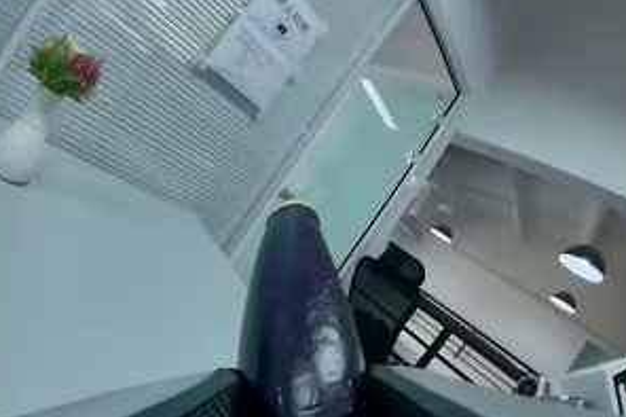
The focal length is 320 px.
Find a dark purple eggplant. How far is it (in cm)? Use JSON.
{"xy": [305, 365], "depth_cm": 10.3}
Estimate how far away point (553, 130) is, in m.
1.80
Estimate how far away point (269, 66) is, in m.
1.22
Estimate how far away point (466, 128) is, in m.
2.22
